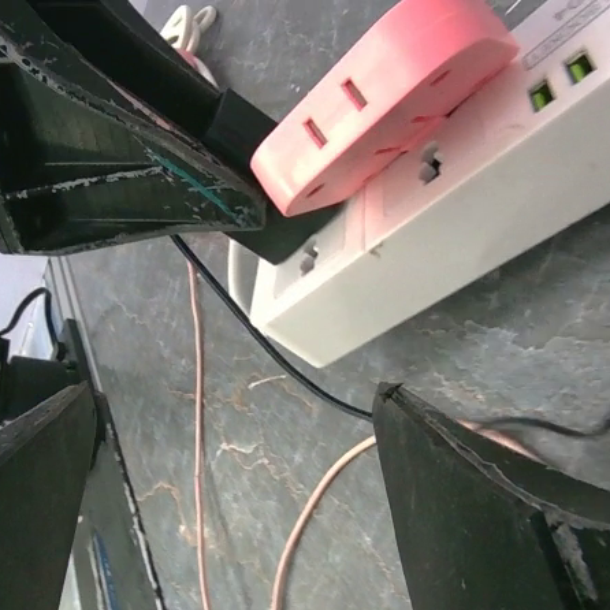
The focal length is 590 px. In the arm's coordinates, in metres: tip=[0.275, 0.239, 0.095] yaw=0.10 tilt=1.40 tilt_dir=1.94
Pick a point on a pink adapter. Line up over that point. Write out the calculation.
Pink adapter: pixel (436, 47)
Where the gripper would land: (461, 433)
Gap right in the image: about 0.067 m, after correcting for the viewing angle (in raw pixels, the point is left of the landing spot)
Gap up in the image: about 0.061 m
Image right, in the arm's axes = (cos(yaw), sin(yaw)) = (cos(0.10), sin(0.10)) = (0.995, 0.100)
Image up, in the arm's axes = (-sin(yaw), cos(yaw)) = (-0.100, 0.995)
Move = gap right * image right + gap up * image up = 0.067 * (0.995, 0.100) + 0.061 * (-0.100, 0.995) = (0.061, 0.067) m
Target = tip + move = (0.275, 0.239) + (0.061, 0.067) = (0.336, 0.306) m
Distance to move = sqrt(0.061^2 + 0.067^2) = 0.091 m
Lined up before the move (within 0.02 m)? 0.091 >= 0.02, so no
